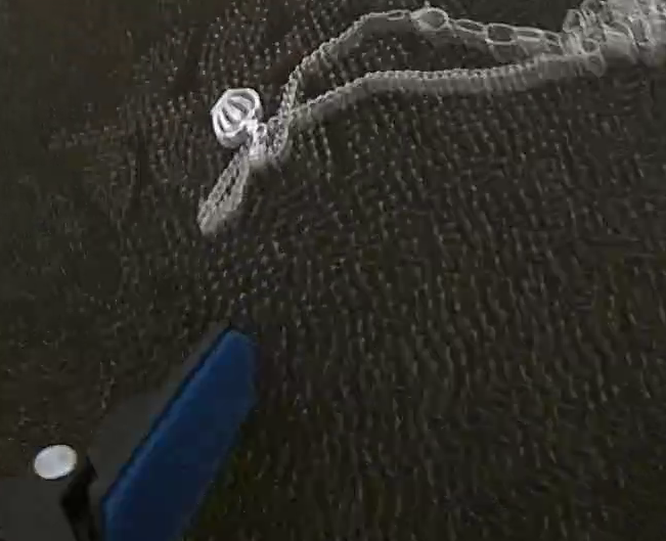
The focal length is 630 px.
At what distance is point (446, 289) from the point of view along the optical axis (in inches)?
4.75

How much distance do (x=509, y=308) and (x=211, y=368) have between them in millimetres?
57

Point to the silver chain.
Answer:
(449, 81)

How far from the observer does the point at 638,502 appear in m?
0.098

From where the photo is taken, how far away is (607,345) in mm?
108

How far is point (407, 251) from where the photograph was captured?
0.125m

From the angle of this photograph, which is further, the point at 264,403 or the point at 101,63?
the point at 101,63

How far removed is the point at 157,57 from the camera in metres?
0.163

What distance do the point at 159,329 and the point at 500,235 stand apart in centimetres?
7.6

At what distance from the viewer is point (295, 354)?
0.125 meters

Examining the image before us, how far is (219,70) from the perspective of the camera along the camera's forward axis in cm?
15.5

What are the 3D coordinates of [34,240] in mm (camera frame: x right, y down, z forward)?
(-81, -4, 154)

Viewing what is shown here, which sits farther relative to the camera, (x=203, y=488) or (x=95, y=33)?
(x=95, y=33)

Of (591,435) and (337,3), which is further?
(337,3)

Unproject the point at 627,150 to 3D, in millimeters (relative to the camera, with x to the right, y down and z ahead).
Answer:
(61, -24, 119)

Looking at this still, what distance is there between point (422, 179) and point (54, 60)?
0.412ft

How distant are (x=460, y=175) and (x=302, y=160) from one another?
3.6cm

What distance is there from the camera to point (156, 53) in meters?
0.164
